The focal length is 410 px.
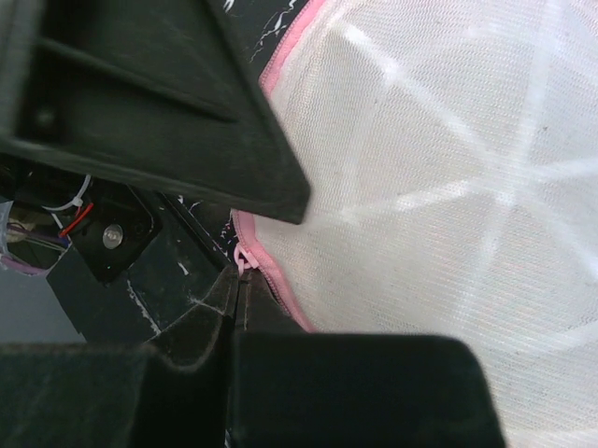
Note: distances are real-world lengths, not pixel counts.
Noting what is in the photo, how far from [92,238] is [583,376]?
319 millimetres

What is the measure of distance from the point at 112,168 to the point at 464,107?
125mm

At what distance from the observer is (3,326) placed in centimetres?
33.4

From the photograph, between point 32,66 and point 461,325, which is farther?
point 461,325

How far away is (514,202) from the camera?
0.154m

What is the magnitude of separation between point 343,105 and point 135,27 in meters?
0.084

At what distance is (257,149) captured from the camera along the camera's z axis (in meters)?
0.115

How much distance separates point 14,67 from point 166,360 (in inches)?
2.93

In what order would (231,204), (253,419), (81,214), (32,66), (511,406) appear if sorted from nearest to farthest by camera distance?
(253,419)
(32,66)
(231,204)
(511,406)
(81,214)

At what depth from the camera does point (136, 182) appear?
0.102m

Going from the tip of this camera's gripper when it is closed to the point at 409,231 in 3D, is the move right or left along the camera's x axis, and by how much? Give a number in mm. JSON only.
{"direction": "right", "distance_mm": 62}

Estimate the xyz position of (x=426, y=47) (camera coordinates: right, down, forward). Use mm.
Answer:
(47, -66, 156)

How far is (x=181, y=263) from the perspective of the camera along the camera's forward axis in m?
0.291

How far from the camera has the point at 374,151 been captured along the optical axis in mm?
157

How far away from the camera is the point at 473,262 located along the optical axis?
0.153m

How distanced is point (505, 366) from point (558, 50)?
0.373 ft

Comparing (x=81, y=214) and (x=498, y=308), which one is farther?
(x=81, y=214)

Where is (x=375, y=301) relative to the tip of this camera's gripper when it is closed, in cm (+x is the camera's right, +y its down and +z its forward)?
(4.9, 1.0, 0.4)

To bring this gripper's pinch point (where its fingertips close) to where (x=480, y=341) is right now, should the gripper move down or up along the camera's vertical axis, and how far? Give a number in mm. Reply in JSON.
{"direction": "down", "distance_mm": 23}

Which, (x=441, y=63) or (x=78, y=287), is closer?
(x=441, y=63)

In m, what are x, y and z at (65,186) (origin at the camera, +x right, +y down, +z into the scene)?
(-0.184, -0.030, 0.303)

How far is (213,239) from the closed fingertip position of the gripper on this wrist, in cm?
14.3

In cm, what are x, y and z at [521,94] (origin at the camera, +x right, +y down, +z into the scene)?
(8.0, -4.6, 15.3)

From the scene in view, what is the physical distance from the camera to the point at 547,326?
0.487 ft

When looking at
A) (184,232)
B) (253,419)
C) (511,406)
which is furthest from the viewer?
(184,232)

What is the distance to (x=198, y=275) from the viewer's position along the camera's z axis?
28.5 centimetres
